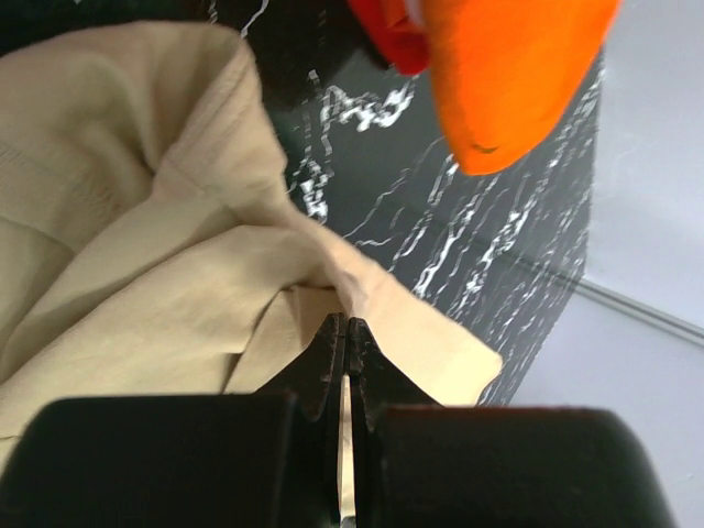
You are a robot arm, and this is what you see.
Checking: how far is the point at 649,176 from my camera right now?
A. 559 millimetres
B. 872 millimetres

A

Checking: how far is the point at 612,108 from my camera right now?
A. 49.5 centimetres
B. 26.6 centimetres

A

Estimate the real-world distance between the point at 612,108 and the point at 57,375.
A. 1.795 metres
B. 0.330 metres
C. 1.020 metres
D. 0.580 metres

D

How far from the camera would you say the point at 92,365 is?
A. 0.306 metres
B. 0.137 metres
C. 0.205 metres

B

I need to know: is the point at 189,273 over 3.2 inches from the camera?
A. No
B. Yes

B

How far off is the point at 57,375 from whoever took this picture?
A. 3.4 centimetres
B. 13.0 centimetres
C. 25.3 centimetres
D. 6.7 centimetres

B

